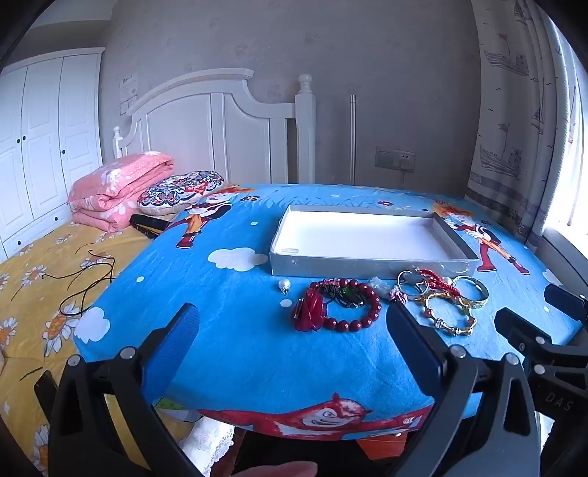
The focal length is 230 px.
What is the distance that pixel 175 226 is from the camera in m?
0.422

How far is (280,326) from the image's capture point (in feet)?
0.696

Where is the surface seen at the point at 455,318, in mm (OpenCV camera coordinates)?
(183, 87, 197)

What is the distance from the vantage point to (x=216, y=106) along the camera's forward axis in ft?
3.054

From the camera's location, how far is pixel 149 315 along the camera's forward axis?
0.214m

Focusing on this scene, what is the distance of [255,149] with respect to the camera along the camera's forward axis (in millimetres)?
981

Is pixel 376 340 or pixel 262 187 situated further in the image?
pixel 262 187

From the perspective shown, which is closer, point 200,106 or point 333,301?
point 333,301

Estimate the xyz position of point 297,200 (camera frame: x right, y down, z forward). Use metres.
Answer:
(0.011, -0.098, 0.532)

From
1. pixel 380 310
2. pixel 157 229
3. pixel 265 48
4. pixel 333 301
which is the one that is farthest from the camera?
pixel 265 48

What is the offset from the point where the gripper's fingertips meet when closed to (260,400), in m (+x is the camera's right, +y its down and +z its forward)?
(-0.025, 0.089, 0.012)

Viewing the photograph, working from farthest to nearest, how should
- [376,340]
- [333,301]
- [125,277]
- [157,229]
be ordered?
1. [157,229]
2. [125,277]
3. [333,301]
4. [376,340]

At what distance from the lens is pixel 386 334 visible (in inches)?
7.66

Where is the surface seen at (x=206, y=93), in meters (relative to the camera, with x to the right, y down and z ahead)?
(-0.436, -0.748, 0.904)

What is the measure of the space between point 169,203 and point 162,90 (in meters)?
0.841

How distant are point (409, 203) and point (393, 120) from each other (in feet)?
1.609

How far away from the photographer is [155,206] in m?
0.692

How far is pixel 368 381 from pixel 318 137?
3.127 ft

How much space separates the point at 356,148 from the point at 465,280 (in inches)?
30.81

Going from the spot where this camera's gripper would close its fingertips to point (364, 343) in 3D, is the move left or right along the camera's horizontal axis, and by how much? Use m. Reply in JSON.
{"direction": "right", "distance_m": 0.066}

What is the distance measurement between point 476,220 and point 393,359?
50.0 centimetres

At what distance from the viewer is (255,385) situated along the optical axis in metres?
0.155

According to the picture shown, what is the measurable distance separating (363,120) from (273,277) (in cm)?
83.6

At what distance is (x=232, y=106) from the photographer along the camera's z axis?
91.0 cm

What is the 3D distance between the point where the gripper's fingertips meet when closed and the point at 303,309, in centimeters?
7.4

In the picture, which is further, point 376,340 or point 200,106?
point 200,106

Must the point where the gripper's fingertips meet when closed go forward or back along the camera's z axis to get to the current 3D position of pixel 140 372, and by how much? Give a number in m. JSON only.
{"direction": "back", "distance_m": 0.076}
